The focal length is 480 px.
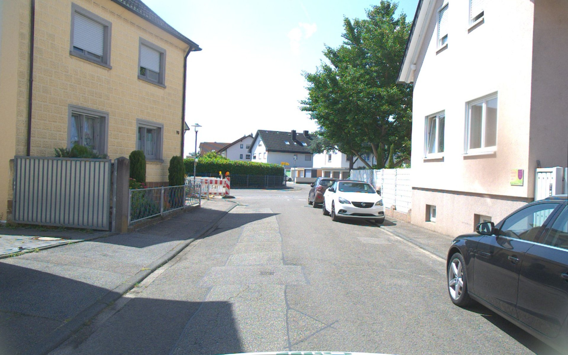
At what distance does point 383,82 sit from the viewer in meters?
25.8

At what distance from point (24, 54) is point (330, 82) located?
51.9ft

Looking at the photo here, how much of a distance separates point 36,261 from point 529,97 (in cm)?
944

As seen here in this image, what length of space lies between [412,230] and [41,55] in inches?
464

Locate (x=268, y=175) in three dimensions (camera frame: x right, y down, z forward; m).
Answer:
(-2.07, 0.09, 49.30)

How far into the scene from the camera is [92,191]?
37.3 ft

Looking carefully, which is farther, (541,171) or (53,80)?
(53,80)

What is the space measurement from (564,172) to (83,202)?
1019cm

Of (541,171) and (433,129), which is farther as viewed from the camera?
(433,129)

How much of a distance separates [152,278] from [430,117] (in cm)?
1121

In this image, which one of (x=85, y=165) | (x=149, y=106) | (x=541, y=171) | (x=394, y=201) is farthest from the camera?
(x=394, y=201)

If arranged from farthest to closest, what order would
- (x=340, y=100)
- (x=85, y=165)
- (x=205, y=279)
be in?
1. (x=340, y=100)
2. (x=85, y=165)
3. (x=205, y=279)

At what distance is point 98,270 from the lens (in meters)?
7.18

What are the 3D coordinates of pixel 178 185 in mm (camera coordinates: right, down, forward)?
(-4413, 399, 19075)

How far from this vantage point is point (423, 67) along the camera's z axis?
16207mm

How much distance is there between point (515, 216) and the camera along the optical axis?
16.5 ft

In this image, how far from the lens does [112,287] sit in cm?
631

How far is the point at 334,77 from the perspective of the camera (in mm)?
24915

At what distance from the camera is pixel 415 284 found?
276 inches

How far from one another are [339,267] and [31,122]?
9416mm

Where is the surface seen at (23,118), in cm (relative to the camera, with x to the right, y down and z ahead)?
(-694, -141, 1252)

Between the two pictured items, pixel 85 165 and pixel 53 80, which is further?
pixel 53 80

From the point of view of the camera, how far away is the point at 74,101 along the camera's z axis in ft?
46.9
